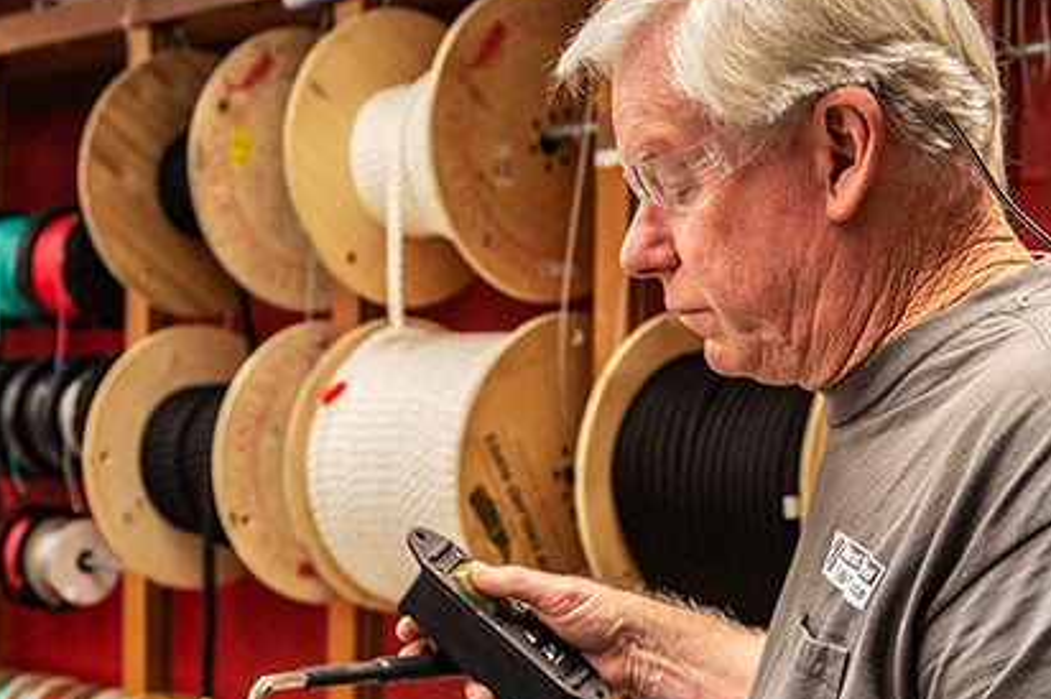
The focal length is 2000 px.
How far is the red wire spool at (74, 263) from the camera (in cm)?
526.2
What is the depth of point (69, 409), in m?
5.17
